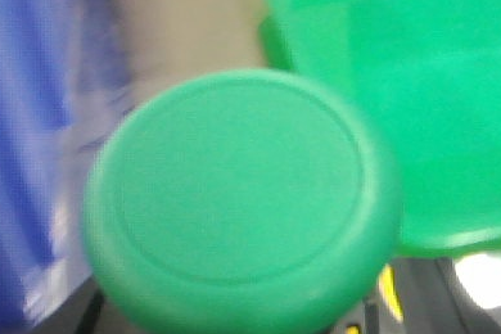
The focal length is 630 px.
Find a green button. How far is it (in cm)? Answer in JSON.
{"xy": [242, 204], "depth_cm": 7.0}
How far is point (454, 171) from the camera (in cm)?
32.6
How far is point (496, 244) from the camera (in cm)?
26.4
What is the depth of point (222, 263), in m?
0.066
